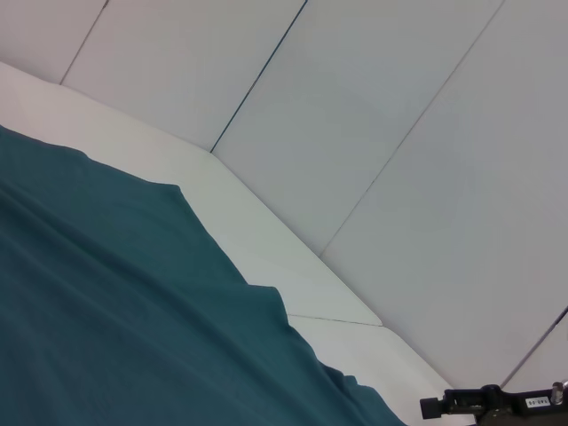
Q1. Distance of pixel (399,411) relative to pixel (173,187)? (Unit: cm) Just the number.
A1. 42.0

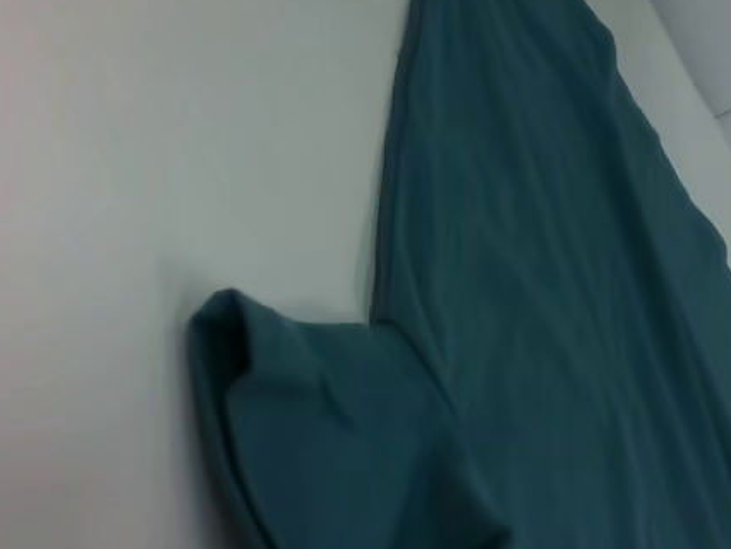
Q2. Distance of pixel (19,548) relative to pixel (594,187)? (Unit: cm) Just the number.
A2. 41.9

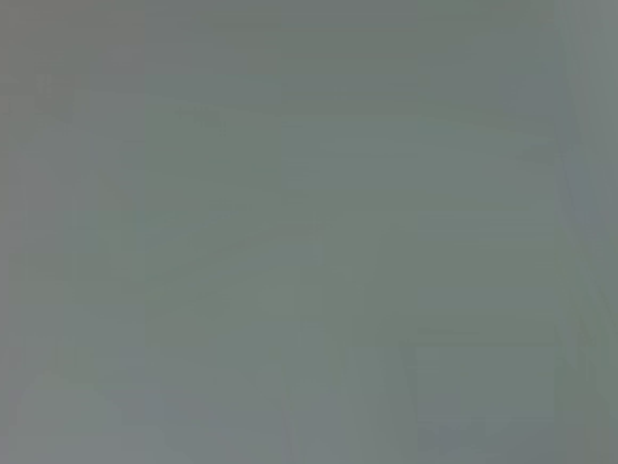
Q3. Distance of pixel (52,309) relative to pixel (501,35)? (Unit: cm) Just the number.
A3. 26.2

